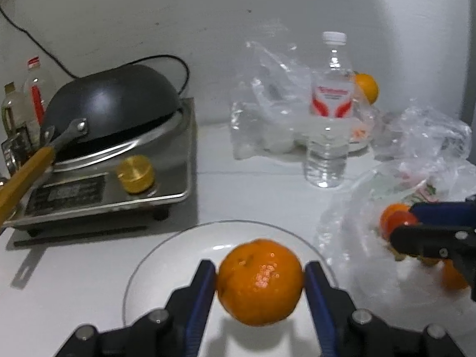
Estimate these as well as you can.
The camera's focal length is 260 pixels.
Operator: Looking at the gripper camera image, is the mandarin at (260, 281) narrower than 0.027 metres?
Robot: no
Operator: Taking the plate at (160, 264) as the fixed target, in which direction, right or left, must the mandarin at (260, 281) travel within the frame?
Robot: left
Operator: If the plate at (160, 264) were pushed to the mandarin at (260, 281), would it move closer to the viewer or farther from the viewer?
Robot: closer
